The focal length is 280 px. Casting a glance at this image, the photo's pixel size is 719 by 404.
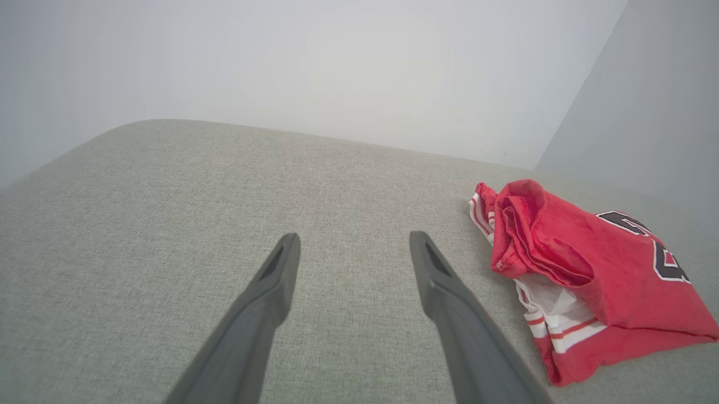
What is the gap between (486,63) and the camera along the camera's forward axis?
2.004 feet

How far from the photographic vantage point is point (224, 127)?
47.3cm

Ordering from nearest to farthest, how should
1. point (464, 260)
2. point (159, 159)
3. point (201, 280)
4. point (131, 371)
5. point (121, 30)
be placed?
point (131, 371) < point (201, 280) < point (464, 260) < point (159, 159) < point (121, 30)

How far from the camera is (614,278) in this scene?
0.223 m

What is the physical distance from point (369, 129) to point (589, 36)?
0.523 m

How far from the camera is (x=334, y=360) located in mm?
183

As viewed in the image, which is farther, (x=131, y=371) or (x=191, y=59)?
(x=191, y=59)

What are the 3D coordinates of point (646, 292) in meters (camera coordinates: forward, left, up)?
(0.218, -0.246, -0.089)

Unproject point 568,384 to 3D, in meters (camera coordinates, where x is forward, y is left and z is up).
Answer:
(0.186, -0.153, -0.141)

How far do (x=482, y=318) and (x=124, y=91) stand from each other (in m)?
0.833

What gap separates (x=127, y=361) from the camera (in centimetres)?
16.3

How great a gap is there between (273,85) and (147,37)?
0.275 metres

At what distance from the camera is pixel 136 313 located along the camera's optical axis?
18.6cm

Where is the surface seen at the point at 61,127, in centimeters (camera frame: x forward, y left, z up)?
(64.2, 73.4, 15.3)

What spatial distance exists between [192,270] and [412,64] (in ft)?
1.918

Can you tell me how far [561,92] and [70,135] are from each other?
121.6 cm

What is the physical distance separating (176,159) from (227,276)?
214 mm

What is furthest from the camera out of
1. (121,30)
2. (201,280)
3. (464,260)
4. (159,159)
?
(121,30)

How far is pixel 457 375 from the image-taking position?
62mm

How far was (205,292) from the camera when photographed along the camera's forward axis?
0.205m

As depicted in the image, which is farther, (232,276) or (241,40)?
(241,40)

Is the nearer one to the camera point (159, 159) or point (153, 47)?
point (159, 159)

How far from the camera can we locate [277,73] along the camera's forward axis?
24.24 inches
